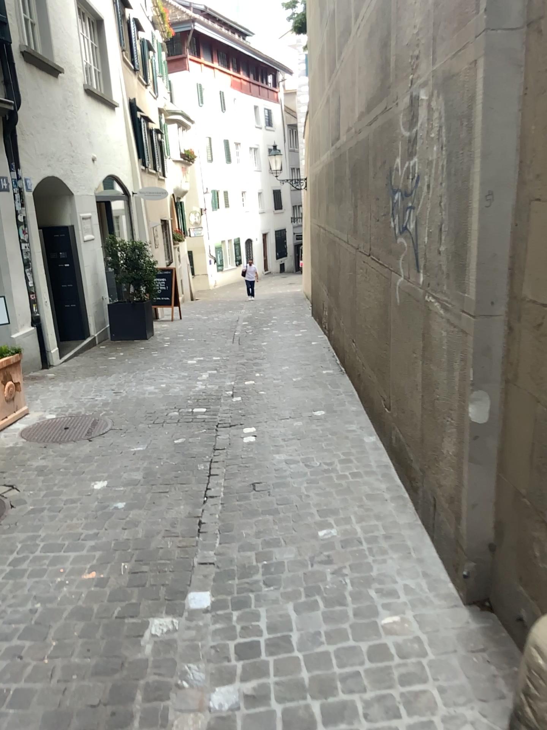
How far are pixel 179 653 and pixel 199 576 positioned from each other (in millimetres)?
508

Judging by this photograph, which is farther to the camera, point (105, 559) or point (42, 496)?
point (42, 496)

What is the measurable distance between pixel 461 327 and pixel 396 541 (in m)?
1.14

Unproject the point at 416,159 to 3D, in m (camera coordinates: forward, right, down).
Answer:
(2.77, 0.66, -0.90)

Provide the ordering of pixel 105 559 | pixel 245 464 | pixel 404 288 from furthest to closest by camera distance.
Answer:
pixel 245 464 > pixel 404 288 > pixel 105 559

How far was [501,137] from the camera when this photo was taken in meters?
1.95

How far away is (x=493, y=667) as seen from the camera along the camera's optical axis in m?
1.97

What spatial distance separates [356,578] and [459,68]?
2008mm

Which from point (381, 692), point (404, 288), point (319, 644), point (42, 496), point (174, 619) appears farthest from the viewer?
point (42, 496)

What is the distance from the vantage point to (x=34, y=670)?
84.3 inches

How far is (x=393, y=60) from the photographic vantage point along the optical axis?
330cm

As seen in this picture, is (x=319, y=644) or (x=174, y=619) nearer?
(x=319, y=644)

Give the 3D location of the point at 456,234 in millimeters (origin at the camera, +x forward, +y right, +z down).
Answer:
(2213, 672, -450)

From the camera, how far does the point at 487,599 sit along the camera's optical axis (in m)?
2.20

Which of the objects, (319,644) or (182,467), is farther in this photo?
(182,467)

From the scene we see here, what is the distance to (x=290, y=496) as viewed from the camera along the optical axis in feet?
11.3

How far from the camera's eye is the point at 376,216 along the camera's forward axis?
154 inches

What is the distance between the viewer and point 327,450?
13.3 ft

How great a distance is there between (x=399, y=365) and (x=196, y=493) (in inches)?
54.7

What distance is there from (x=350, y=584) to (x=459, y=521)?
56 centimetres

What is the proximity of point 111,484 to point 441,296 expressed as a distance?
2353mm

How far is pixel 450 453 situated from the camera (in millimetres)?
2305

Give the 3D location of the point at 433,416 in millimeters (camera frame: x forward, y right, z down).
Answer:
(2646, 703, 259)
